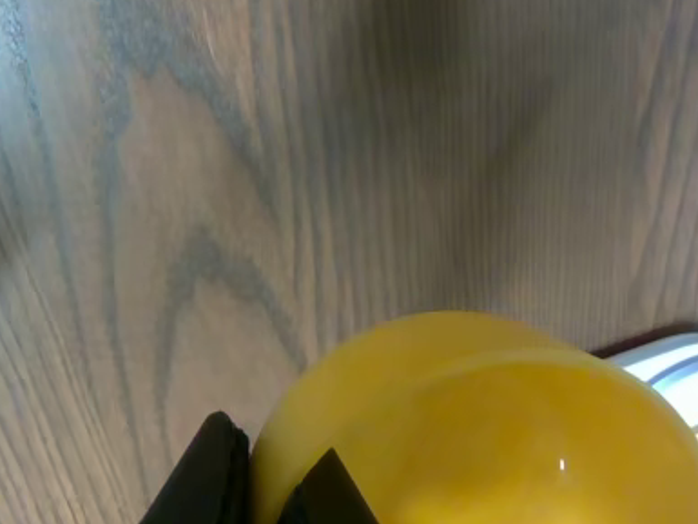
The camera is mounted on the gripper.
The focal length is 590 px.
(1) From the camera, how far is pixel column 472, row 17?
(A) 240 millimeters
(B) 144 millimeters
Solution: A
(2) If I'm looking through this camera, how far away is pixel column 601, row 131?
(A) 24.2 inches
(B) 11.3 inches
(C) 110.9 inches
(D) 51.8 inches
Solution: B
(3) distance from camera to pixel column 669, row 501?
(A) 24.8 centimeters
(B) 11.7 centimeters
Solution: B
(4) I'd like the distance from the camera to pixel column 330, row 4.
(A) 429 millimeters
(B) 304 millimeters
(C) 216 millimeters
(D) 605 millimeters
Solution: C
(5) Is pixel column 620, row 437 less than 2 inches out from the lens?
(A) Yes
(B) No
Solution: B
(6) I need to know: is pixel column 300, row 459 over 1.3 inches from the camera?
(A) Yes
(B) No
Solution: A
